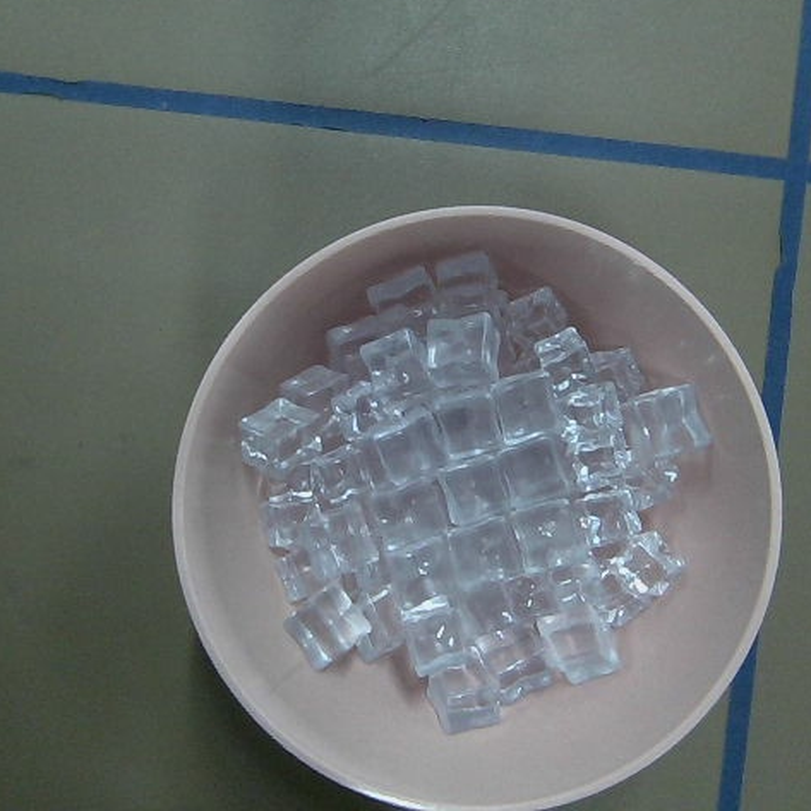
Jaw opening for the ice at (x=328, y=626)? Report lengths in cm. No need to be exact.
It measures about 3 cm.
For this image, determine the depth of the ice at (x=328, y=626). Report lengths in cm. No need to be exact.
I'd estimate 31 cm.
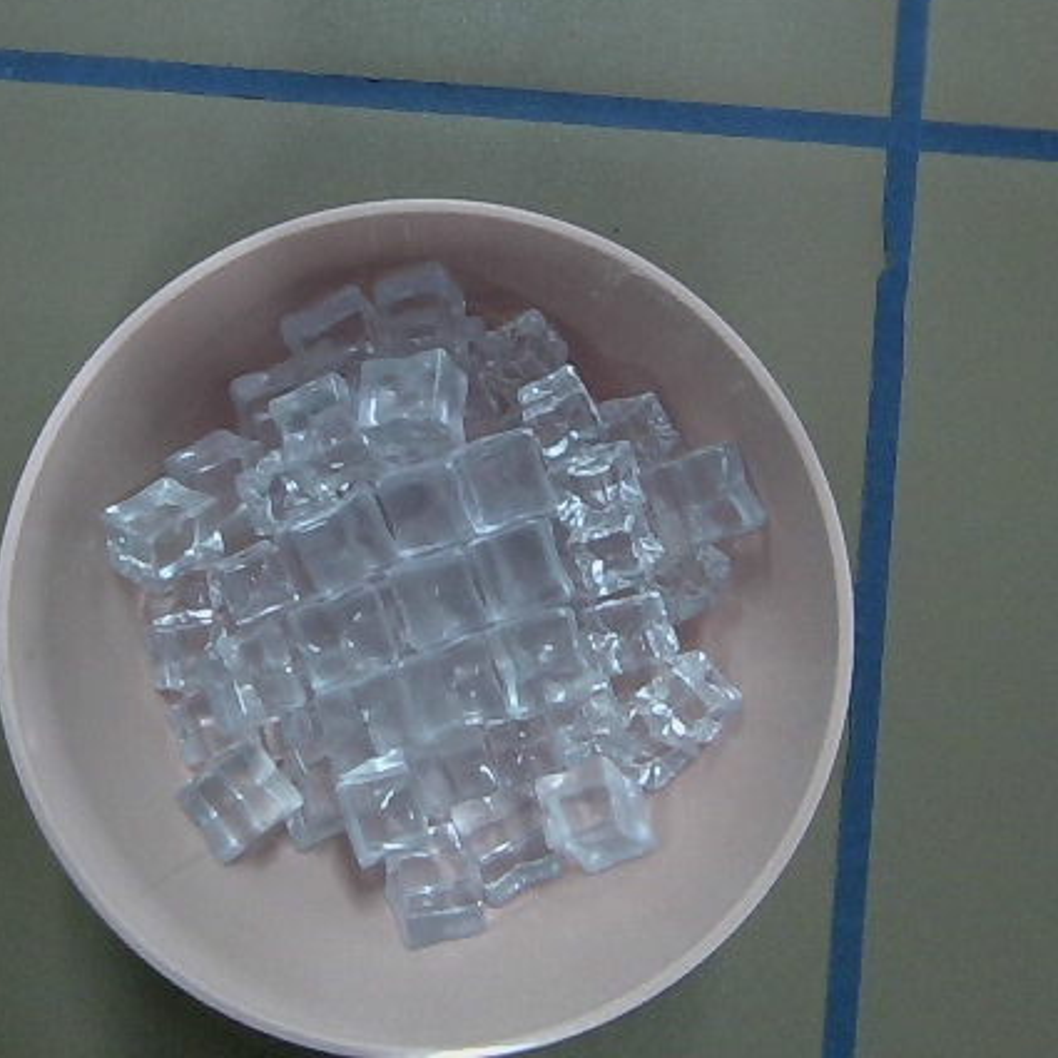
For this image, determine the depth of the pink bowl at (x=282, y=939). Report lengths in cm. No need to be exact.
I'd estimate 30 cm.
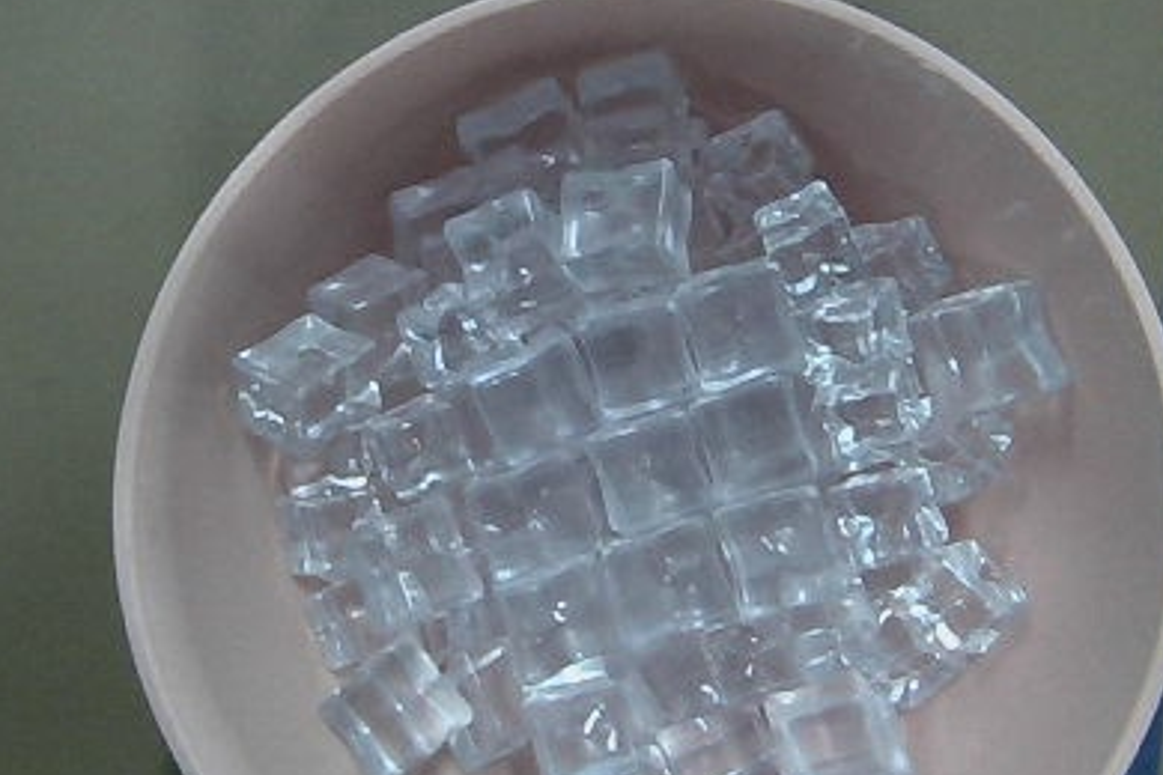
For this image, determine the depth of the ice at (x=392, y=710). Report lengths in cm. No need to be exact.
I'd estimate 31 cm.
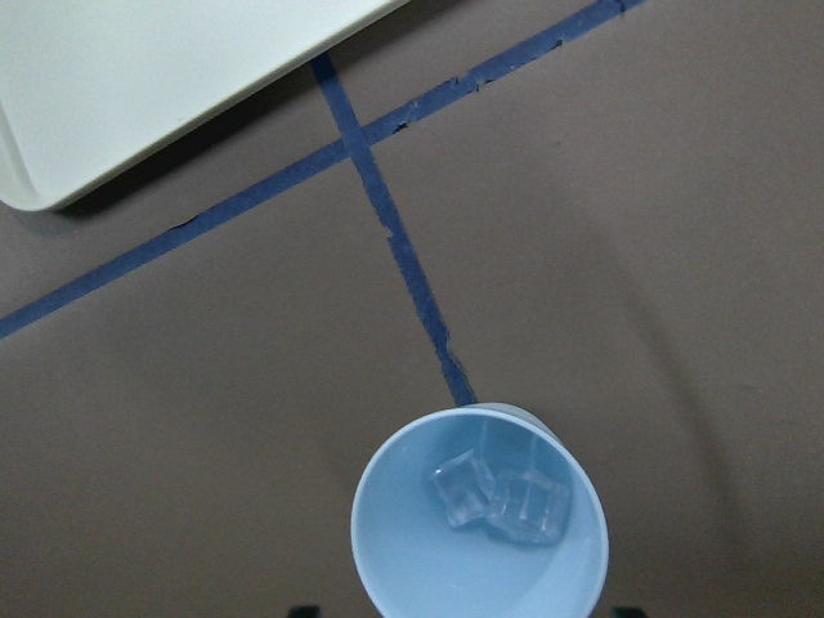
For this image, determine the depth of the ice at (x=465, y=482). Report lengths in cm. No need to be exact.
I'd estimate 25 cm.
